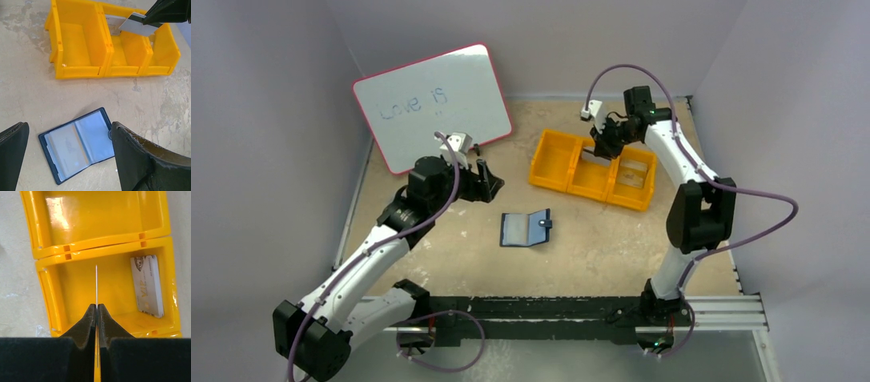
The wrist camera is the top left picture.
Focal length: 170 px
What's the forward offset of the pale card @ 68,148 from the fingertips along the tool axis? 7.6 cm
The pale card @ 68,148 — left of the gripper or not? yes
